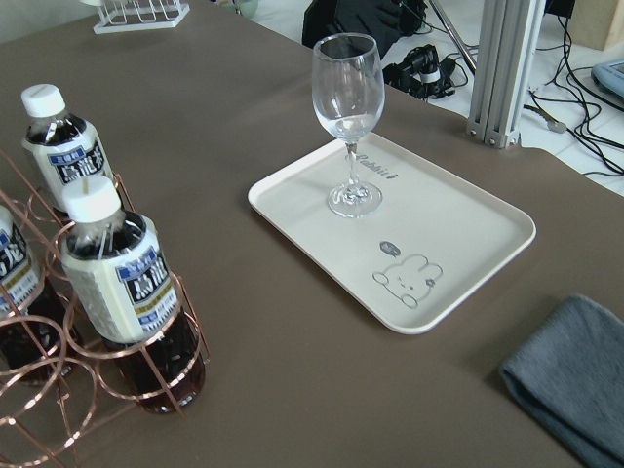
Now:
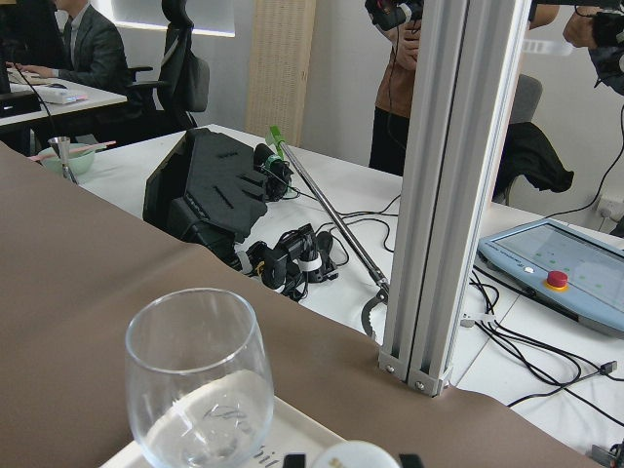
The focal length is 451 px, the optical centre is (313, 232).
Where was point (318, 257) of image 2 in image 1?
[437, 71]
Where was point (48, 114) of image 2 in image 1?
out of view
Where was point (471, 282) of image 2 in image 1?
[577, 100]
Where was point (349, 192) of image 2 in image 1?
hidden
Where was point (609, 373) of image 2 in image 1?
out of view
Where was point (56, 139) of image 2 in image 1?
out of view
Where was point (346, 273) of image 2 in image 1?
[463, 92]
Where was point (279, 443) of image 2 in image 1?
[391, 165]
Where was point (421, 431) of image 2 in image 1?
[486, 165]
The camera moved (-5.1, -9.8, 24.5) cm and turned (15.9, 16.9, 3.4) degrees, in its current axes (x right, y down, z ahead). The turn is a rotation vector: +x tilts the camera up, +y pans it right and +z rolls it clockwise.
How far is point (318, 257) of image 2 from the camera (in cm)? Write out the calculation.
In image 1: (437, 71)
Lens distortion: small
Corrected for the turn = (437, 71) rotated by (-15.9, -16.9, -3.4) degrees = (292, 203)
Parallax in y = 203 - 257 = -54 px
Pixels from centre = 203 - 232 = -29 px
Depth = (focal length · move down - pixels from centre · move ahead) / parallax = (451 · (-9.8) - (-29) · 24.5) / (-54) = (-4419.8 - (-710.5)) / (-54) = -3709.3 / (-54) = 68.7 cm
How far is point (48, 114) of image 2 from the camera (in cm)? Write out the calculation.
In image 1: out of view, so can't triangulate
Depth by eye ≈ 176.9 cm
